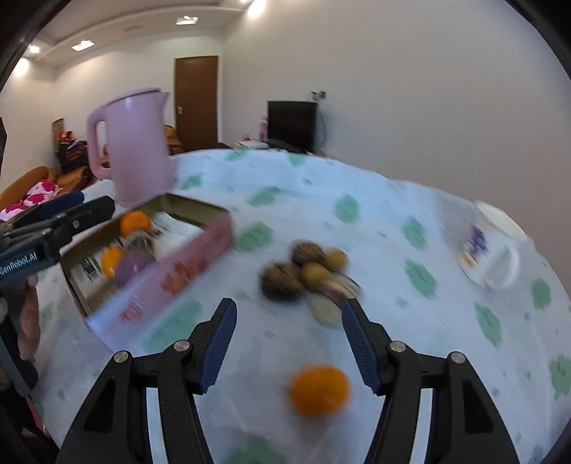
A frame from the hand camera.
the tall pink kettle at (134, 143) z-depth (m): 0.292
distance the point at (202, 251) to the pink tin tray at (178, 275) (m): 0.037
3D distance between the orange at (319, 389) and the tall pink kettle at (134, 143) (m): 0.442
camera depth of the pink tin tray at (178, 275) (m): 0.190
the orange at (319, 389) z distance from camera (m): 0.110
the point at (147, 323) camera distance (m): 0.163
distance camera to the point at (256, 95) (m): 2.327
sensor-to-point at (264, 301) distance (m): 0.200
